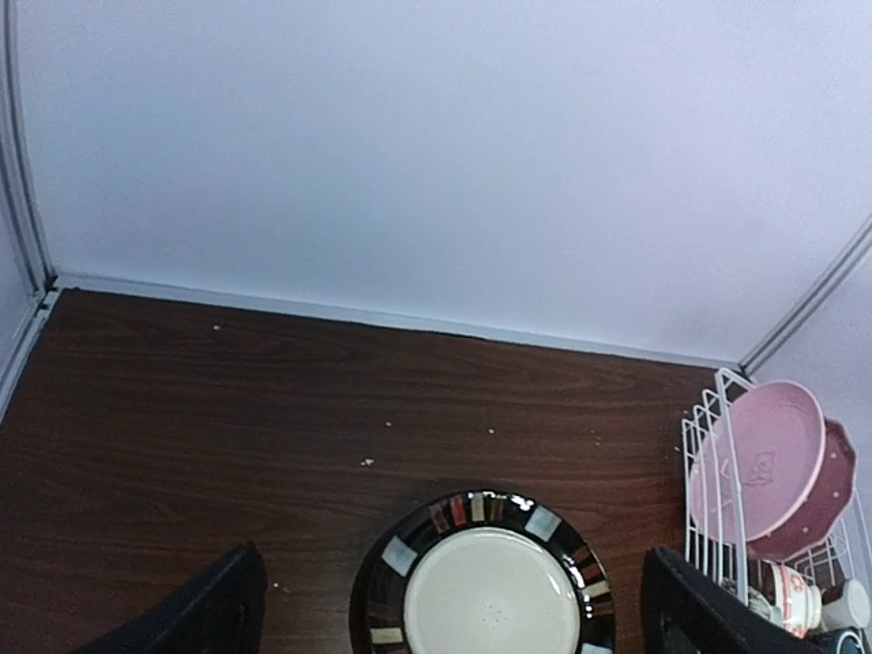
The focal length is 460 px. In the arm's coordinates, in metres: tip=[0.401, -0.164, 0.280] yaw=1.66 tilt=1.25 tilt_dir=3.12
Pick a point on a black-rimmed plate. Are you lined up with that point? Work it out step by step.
Black-rimmed plate: pixel (483, 572)
Going straight down, the gripper lands: below the image
Offset right in the image ~ 0.117 m
Offset up in the image ~ 0.090 m
Image right, in the arm's axes = (cos(yaw), sin(yaw)) = (cos(1.66), sin(1.66)) = (-0.089, 0.996)
Image up, in the arm's axes = (-sin(yaw), cos(yaw)) = (-0.996, -0.089)
Move = offset right * image right + offset up * image up = 0.117 * (-0.089, 0.996) + 0.090 * (-0.996, -0.089) = (-0.100, 0.109) m
Goal = tip + move = (0.401, -0.164) + (-0.100, 0.109) = (0.301, -0.055) m
Length of the move = sqrt((-0.100)**2 + 0.109**2) = 0.148 m
Lined up (within 0.02 m)? 0.148 >= 0.02, so no
